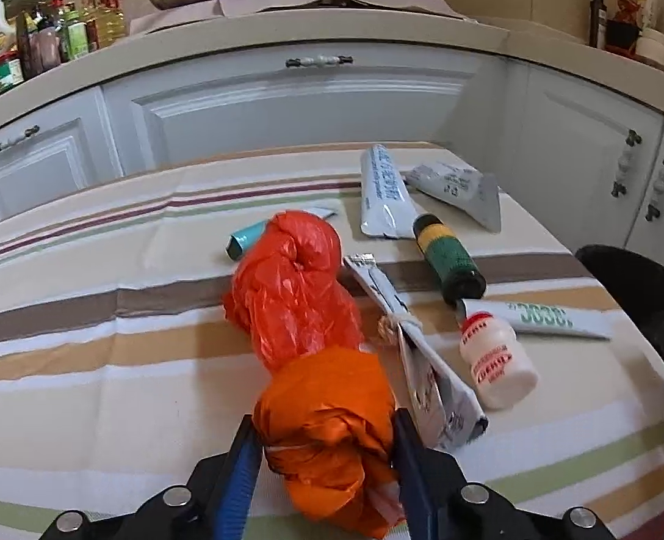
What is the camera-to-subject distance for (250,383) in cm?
15.1

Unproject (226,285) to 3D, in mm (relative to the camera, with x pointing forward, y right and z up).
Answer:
(207, -60, -8)

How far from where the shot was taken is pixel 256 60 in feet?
1.927

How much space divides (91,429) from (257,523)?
0.087 m

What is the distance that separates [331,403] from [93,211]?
34.5 cm

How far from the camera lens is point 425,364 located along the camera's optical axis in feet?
0.464

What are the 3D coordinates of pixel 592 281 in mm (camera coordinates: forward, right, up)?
(207, 174, 0)

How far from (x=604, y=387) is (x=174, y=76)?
71.5cm

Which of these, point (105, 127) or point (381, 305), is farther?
point (105, 127)

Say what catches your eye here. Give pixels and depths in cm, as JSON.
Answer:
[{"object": "redder bag", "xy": [295, 288], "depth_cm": 14.6}, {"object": "rolled paper packet", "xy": [417, 361], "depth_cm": 14.5}, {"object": "white bottle", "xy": [497, 361], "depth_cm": 12.9}, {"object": "green bottle", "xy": [448, 264], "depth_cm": 18.5}, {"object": "orange plastic bag", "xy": [326, 423], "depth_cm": 8.6}, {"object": "striped tablecloth", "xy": [45, 361], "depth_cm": 16.0}]

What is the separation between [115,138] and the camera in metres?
0.597

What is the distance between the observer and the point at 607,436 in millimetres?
119

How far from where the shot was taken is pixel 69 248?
260mm

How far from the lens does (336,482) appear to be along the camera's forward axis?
84 millimetres

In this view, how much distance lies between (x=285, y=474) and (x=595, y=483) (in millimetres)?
122

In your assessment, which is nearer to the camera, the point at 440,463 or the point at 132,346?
the point at 440,463

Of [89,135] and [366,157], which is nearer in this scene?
[366,157]

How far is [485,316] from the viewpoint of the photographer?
0.494 feet
